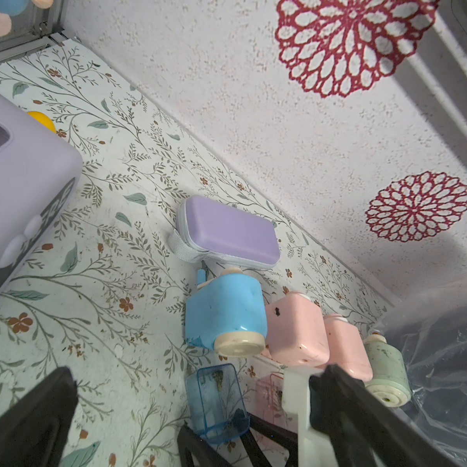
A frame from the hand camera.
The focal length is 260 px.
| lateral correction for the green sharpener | right: 24cm |
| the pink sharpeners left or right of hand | right |
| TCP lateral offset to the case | right: 3cm |
